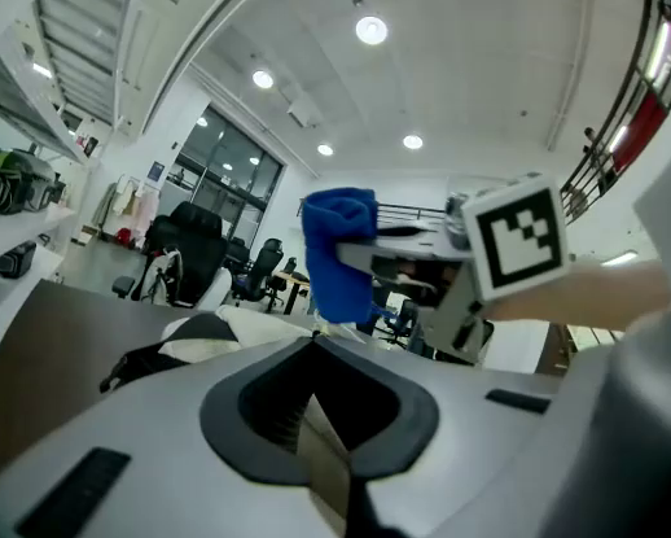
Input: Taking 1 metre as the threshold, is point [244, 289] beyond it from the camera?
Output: Yes
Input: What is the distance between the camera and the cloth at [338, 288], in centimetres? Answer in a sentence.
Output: Seen from the camera, the cloth at [338, 288] lies at a depth of 22.0 centimetres.
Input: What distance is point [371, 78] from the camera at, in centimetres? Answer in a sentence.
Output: The camera sees point [371, 78] at a depth of 343.5 centimetres.
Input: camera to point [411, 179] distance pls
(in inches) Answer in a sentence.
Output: Point [411, 179] is at a depth of 226.1 inches.
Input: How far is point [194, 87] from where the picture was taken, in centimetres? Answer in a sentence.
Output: Relative to the camera, point [194, 87] sits at a depth of 294.4 centimetres.
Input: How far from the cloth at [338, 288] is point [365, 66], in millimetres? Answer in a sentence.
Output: The vector from point [365, 66] to the cloth at [338, 288] has a length of 5567 millimetres.
